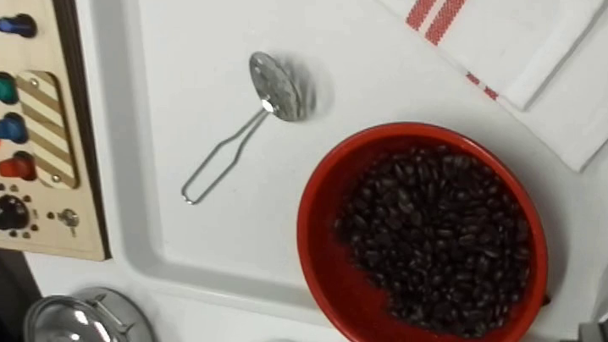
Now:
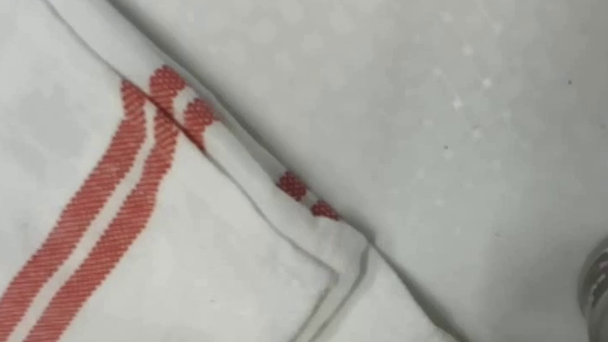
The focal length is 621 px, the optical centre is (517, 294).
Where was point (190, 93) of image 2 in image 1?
out of view
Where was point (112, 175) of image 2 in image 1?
out of view
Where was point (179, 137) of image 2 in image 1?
out of view
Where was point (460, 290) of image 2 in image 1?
out of view
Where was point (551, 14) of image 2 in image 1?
out of view
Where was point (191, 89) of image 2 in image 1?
out of view
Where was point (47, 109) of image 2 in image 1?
out of view
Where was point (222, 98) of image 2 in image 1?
out of view
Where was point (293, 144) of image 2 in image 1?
out of view
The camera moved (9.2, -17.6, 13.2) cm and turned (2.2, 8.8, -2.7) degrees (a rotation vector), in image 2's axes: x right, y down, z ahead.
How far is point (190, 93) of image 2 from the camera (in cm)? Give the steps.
In image 1: out of view, so can't triangulate
Depth by eye ~ 19.9 cm
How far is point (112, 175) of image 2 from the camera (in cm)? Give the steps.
In image 1: out of view, so can't triangulate
Depth by eye ~ 21.3 cm
